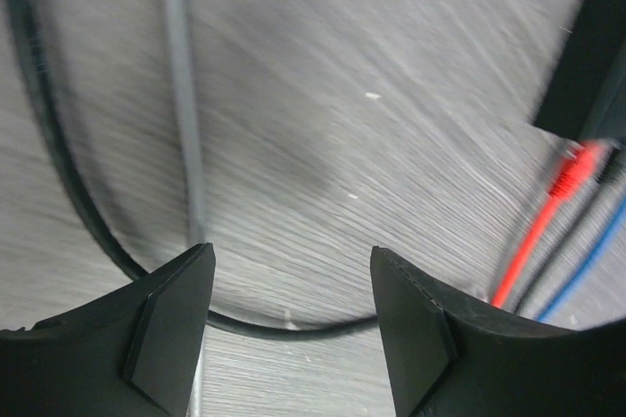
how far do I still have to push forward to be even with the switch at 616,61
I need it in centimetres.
Estimated 6.0 cm.
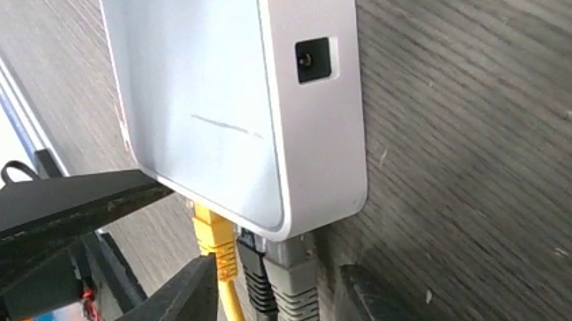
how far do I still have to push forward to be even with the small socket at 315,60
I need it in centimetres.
Estimated 1.7 cm.
